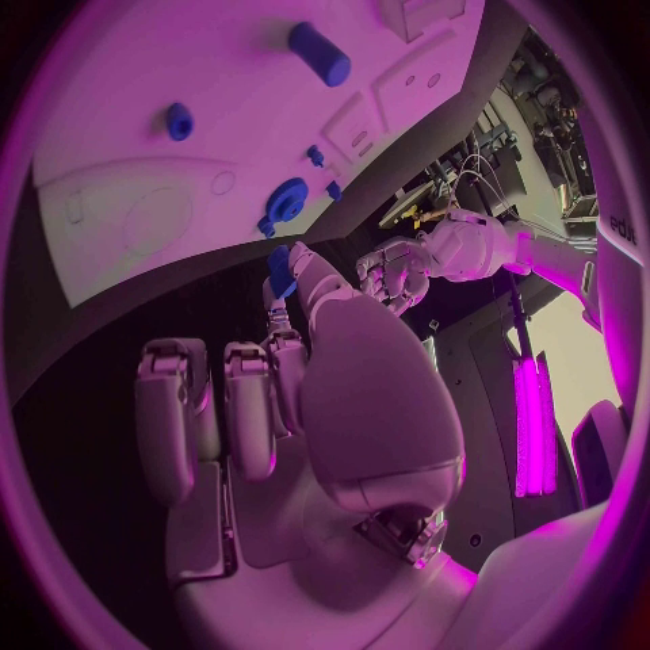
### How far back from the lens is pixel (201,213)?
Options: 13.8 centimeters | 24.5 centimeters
13.8 centimeters

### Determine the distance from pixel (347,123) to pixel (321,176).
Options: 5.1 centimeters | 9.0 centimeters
9.0 centimeters

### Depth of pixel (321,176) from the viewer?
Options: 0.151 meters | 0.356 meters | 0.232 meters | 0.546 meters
0.232 meters

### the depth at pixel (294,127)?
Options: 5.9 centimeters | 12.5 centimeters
12.5 centimeters

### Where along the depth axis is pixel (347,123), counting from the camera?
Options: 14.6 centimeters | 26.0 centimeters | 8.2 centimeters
14.6 centimeters

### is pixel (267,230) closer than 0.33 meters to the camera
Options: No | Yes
Yes

